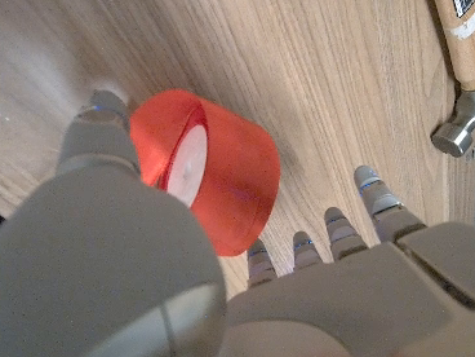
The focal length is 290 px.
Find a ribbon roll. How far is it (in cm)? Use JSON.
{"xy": [208, 154], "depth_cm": 14.1}
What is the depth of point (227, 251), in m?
0.169
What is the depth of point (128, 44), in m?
0.165
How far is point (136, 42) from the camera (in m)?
0.166
